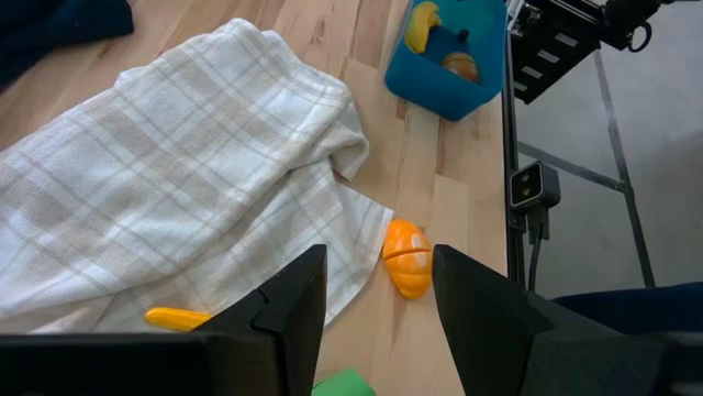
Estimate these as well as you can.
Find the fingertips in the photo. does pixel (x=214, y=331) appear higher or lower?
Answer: lower
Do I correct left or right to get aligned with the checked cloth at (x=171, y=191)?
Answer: left
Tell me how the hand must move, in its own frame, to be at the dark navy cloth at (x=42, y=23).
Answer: 273 mm to the left, 94 mm up, 232 mm forward
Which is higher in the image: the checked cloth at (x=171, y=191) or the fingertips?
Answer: the checked cloth at (x=171, y=191)
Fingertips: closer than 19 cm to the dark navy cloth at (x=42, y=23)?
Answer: nope
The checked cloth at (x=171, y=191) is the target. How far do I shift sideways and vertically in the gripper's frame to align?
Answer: 153 mm to the left, 33 mm down
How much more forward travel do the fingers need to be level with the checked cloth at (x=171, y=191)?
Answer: 166 mm
